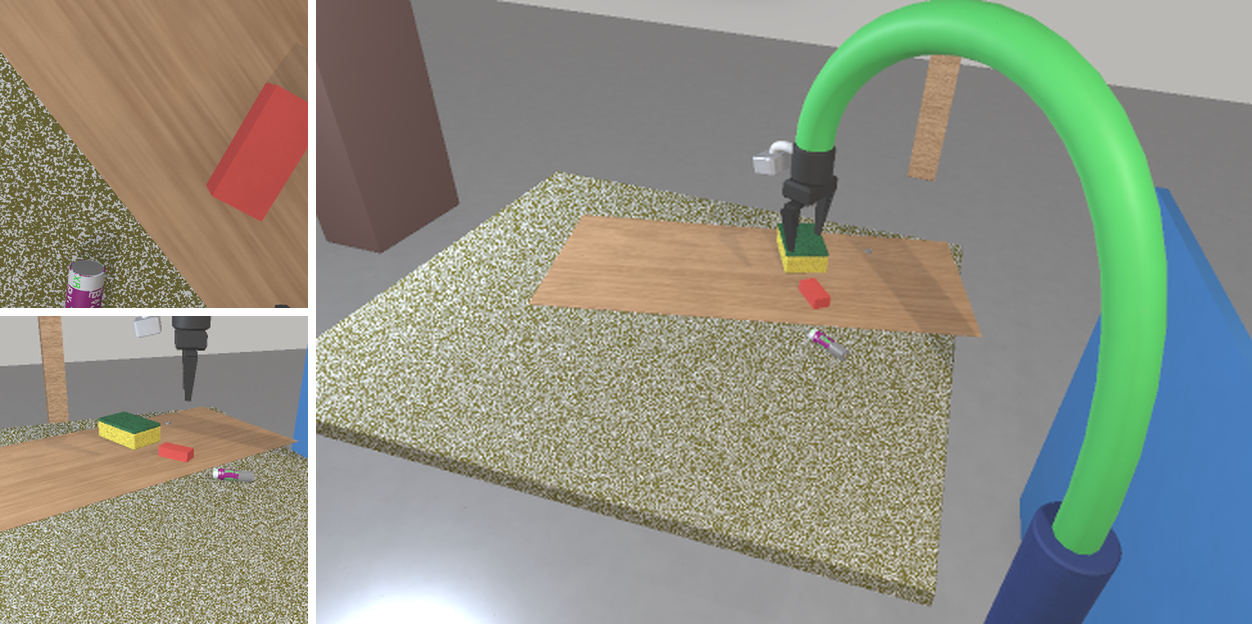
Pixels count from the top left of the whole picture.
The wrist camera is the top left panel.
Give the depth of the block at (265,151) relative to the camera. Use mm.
210 mm
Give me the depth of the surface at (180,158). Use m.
0.228 m
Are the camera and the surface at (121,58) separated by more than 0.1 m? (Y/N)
Y
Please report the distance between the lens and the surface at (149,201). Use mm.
232 mm
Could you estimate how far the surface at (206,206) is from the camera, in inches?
9.2 in
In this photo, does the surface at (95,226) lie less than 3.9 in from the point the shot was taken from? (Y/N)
N
